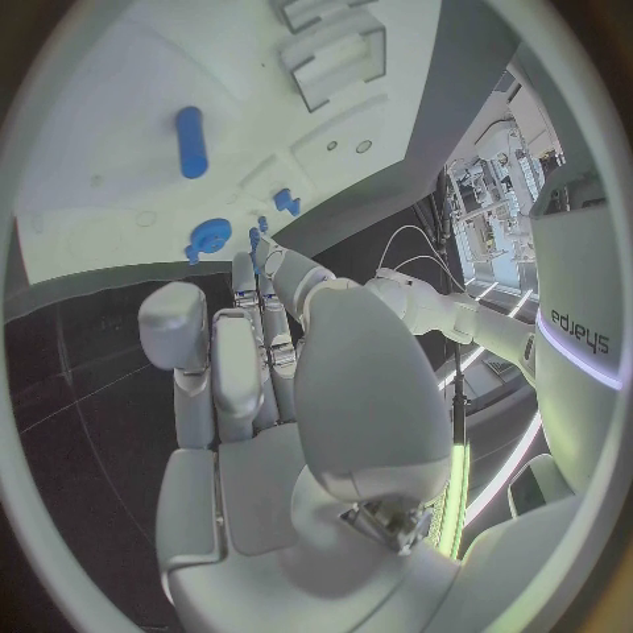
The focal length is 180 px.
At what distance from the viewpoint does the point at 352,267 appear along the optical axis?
0.716m

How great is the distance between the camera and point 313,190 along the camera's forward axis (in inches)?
10.03

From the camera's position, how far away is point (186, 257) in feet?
0.839

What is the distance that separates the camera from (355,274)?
28.40 inches

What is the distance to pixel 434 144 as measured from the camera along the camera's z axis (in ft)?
0.713

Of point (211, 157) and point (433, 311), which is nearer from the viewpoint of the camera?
point (211, 157)

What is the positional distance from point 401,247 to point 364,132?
58.2cm

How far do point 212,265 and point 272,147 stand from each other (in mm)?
282

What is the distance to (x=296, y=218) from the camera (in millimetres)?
331

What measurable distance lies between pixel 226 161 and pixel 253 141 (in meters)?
0.031

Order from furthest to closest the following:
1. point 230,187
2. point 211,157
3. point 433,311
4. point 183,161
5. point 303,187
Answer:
point 433,311, point 303,187, point 230,187, point 211,157, point 183,161

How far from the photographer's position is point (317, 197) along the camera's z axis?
0.926 ft

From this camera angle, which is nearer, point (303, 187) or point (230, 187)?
point (230, 187)

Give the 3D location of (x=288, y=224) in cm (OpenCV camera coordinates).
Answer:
(-4.4, -15.0, 34.7)

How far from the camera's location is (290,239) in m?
0.442

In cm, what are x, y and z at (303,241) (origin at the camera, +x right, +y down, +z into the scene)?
(-1.7, -17.7, 51.6)

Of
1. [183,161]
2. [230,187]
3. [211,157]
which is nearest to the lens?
[183,161]

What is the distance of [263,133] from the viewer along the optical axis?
0.124m

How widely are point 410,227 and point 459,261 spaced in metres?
0.910

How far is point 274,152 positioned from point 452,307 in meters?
0.491

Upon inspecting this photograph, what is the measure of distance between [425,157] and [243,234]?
0.379m

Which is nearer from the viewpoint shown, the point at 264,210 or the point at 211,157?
the point at 211,157

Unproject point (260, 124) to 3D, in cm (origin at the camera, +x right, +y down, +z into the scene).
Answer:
(-4.2, -13.0, 11.4)
